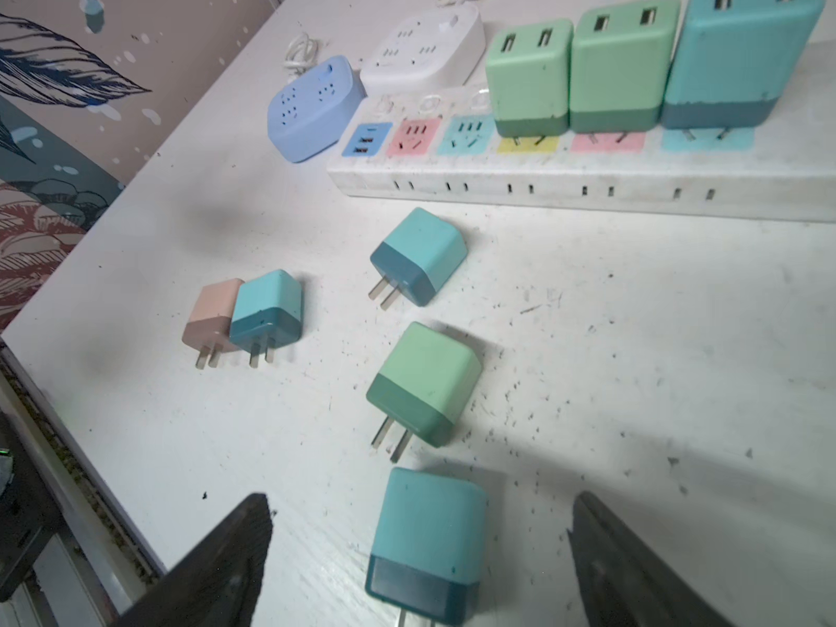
Suppose the white power strip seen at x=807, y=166 and the teal plug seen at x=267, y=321 switched positions. On which side of the teal plug would the white power strip then be, right or left?
1) left
2) right
Answer: 1) left
If the camera may only move in a straight line, which of the white power strip or the teal plug is the longer trip to bump?
1) the teal plug
2) the white power strip
Answer: 1) the teal plug
To pan the camera from the teal plug toward the white power strip, which way should it turn, right or left?
1) left
2) right
Answer: 2) right
